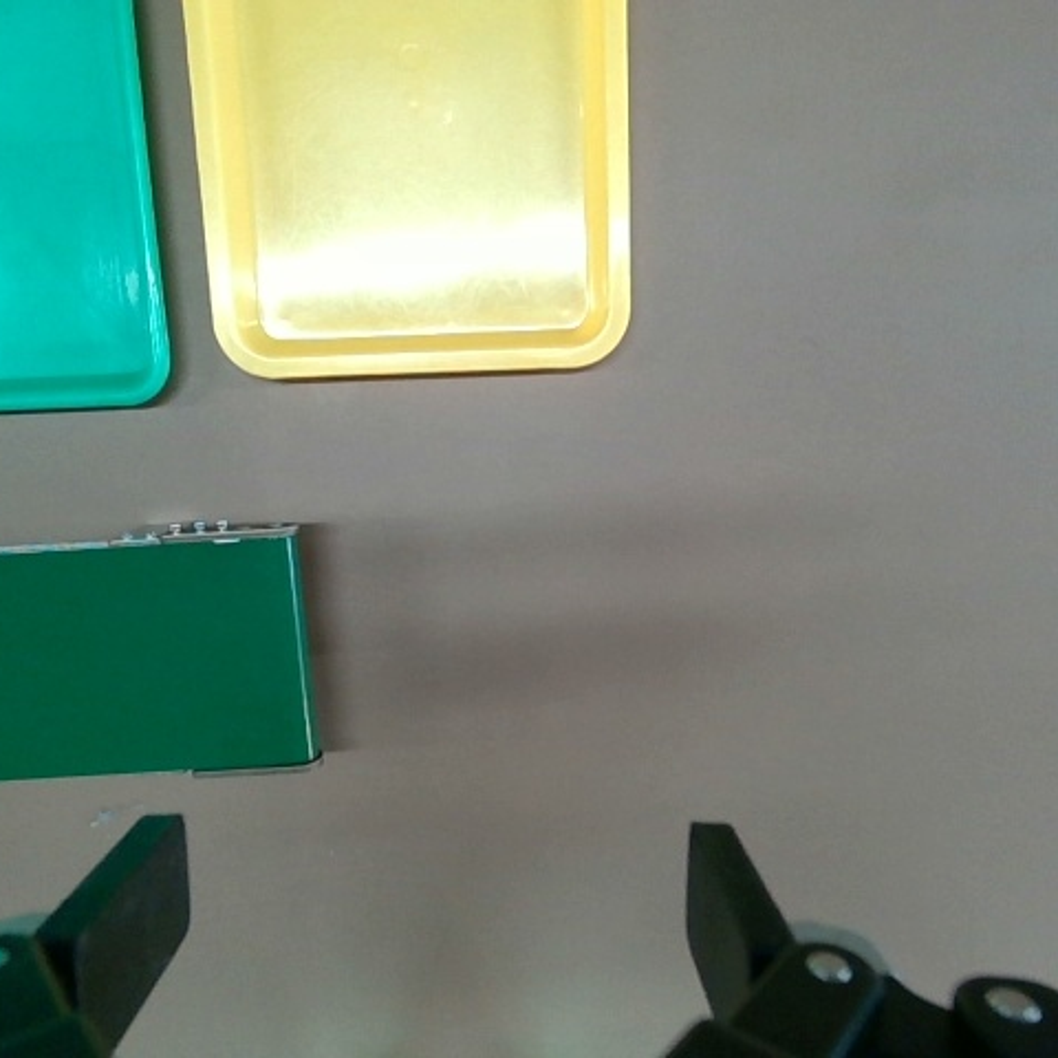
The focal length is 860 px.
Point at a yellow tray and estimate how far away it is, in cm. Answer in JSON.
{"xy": [419, 190], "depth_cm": 54.9}
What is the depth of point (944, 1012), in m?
0.103
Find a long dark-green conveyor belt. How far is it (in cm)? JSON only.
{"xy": [47, 662], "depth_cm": 53.3}
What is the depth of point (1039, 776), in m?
0.630
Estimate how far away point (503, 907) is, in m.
0.644
